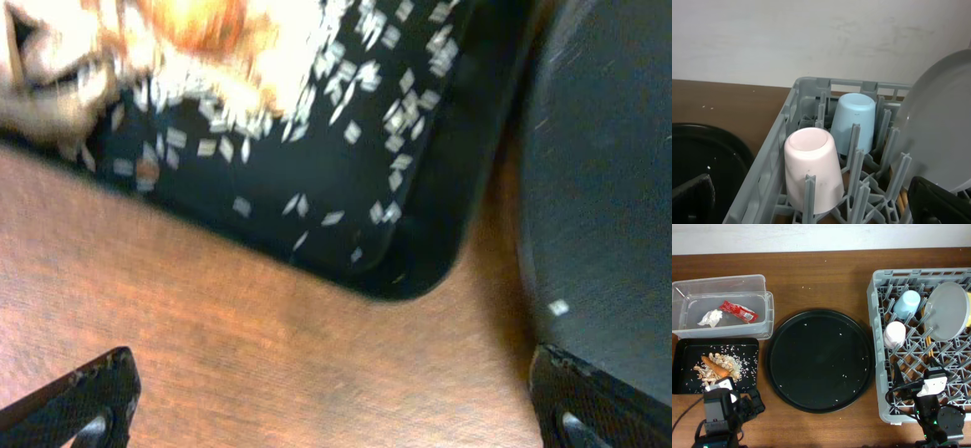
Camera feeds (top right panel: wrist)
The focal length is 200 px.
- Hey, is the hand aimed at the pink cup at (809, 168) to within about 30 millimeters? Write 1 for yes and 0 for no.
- 0
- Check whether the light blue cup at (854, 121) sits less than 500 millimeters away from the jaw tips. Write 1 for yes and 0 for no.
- 1
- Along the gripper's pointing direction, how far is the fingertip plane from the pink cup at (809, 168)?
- 98 millimeters.
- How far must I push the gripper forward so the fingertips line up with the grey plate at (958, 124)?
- 141 millimeters.
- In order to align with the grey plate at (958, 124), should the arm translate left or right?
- Right.
